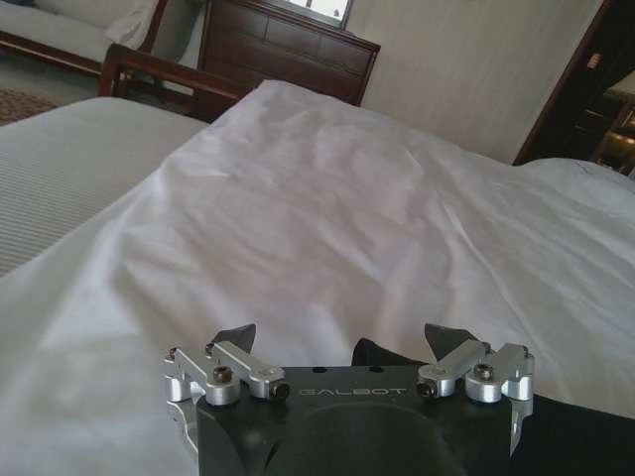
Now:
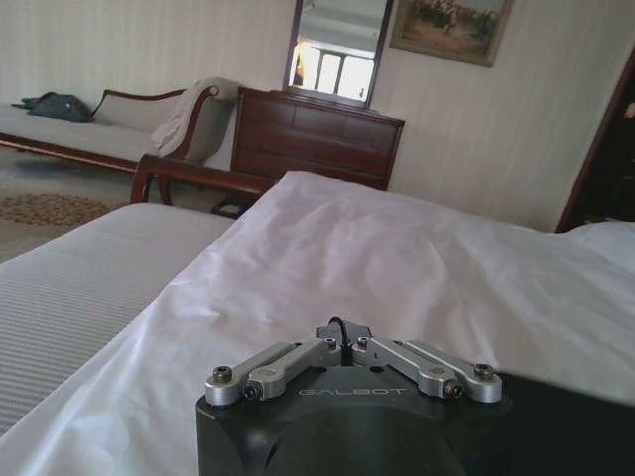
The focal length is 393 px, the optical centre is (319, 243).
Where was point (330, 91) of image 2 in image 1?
[305, 5]
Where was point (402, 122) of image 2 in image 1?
[377, 47]
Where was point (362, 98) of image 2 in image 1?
[338, 17]
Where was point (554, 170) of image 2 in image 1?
[515, 113]
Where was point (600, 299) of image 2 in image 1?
[547, 210]
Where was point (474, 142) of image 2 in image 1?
[445, 77]
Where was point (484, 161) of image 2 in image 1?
[452, 97]
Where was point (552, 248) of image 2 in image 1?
[509, 172]
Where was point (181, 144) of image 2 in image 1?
[143, 43]
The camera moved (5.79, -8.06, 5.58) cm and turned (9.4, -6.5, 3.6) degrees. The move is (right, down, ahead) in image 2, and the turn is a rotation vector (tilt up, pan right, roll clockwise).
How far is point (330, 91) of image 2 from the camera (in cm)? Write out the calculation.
Match in image 1: (305, 5)
Lens distortion: small
Without the rotation = (305, 5) rotated by (-9.4, 6.5, -3.6) degrees = (337, 86)
Shift in x = 337 - 330 = 7 px, too small to triangulate
Estimated depth ≈ 305.6 cm
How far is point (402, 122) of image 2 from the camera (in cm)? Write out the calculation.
Match in image 1: (377, 47)
Lens distortion: small
Without the rotation = (377, 47) rotated by (-9.4, 6.5, -3.6) degrees = (408, 115)
Shift in y = 115 - 122 = -7 px, too small to triangulate
Estimated depth ≈ 269.4 cm
